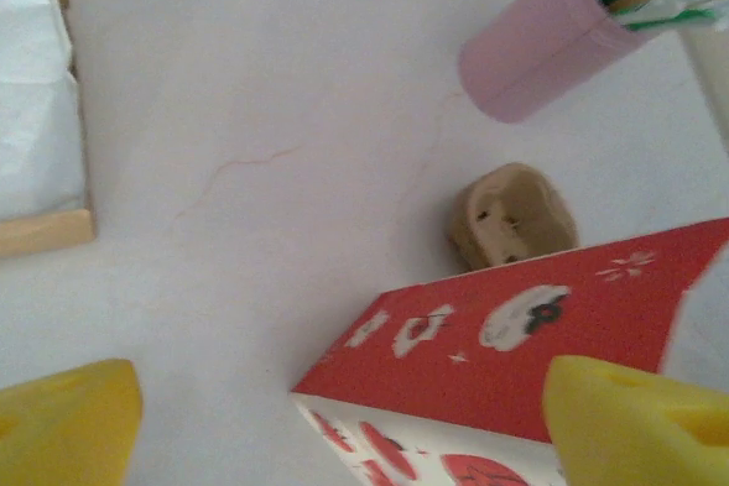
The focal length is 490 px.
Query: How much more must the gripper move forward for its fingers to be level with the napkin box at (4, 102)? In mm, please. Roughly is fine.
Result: 234
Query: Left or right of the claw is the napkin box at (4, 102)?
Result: left
